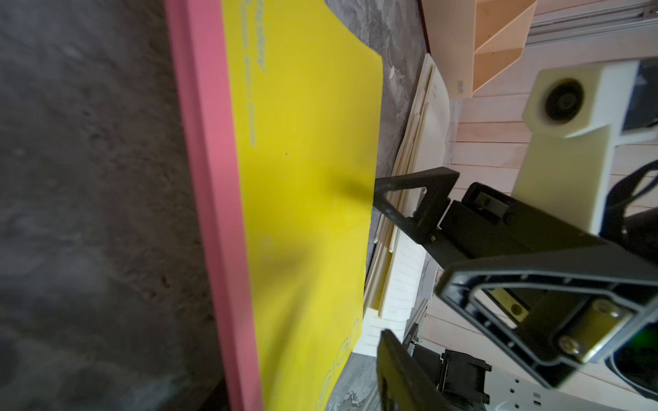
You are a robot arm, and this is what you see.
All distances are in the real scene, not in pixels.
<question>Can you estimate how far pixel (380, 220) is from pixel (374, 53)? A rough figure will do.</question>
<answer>123 mm</answer>
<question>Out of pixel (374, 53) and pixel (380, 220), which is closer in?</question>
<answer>Pixel (374, 53)</answer>
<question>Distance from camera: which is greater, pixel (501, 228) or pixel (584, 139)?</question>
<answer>Pixel (501, 228)</answer>
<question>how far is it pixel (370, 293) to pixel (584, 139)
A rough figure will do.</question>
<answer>169 mm</answer>
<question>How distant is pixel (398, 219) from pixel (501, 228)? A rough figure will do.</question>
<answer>68 mm</answer>
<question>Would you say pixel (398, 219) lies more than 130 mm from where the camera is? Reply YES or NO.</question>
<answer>YES</answer>
